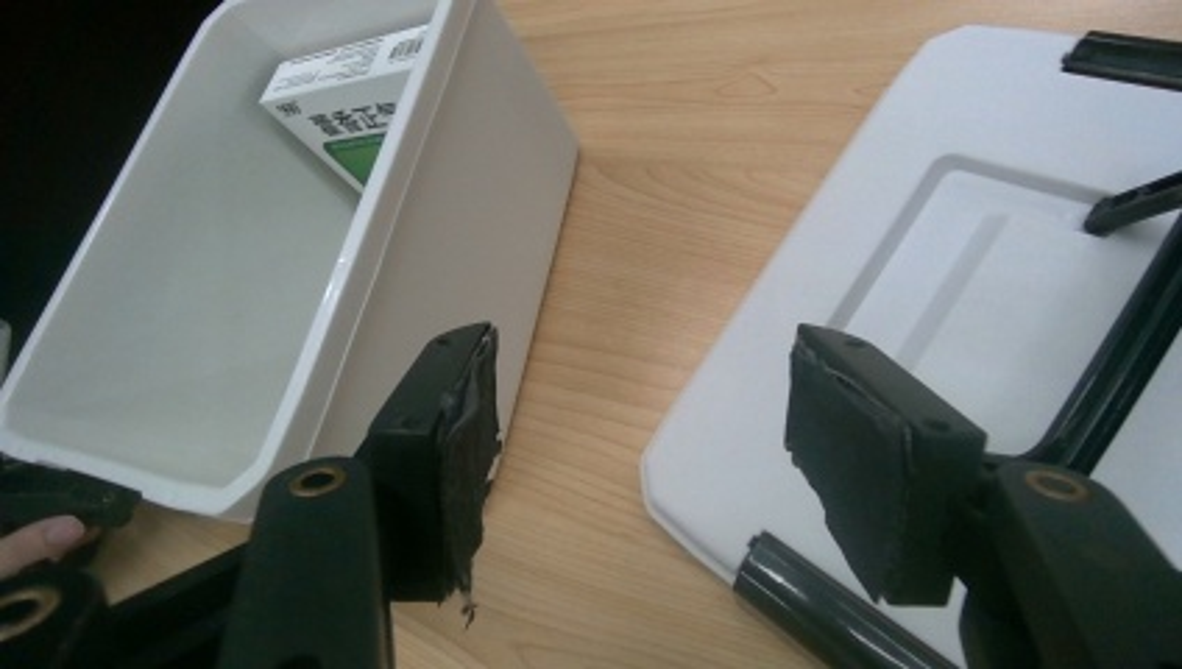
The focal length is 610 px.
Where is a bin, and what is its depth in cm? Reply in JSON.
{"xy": [210, 280], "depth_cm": 31.6}
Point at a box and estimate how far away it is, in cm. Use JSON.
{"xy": [347, 112], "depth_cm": 31.4}
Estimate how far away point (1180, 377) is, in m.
0.18
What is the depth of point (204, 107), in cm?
31.1
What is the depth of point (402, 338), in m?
0.22
